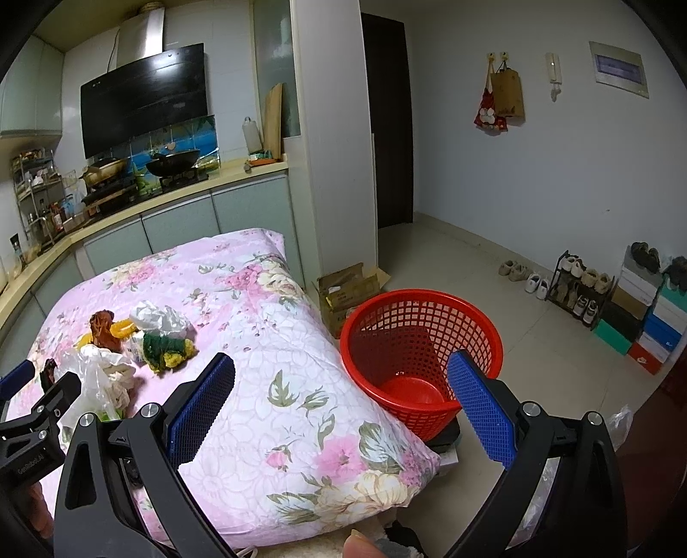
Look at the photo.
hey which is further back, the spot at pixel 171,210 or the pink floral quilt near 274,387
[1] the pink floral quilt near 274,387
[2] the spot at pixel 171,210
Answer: 2
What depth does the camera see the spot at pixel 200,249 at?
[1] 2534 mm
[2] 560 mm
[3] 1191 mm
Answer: 2
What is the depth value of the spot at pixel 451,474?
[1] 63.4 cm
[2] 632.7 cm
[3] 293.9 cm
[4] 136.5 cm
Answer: 1
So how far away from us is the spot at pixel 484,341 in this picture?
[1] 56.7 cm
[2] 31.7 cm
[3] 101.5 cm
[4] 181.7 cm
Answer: 2
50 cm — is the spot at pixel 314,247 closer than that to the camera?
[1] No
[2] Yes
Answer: 1
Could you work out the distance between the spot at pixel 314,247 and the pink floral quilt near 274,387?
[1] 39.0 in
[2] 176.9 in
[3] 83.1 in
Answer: 1
